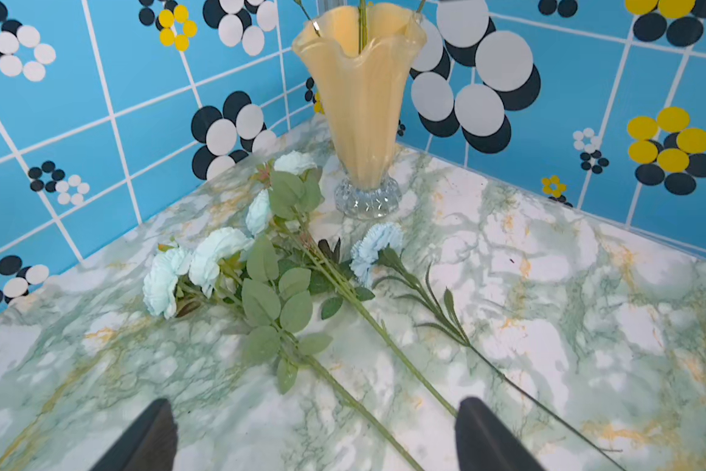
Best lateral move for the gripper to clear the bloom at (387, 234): left.
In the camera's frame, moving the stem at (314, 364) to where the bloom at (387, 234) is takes 8.2 cm to the right, 10.7 cm up and 6.7 cm forward.
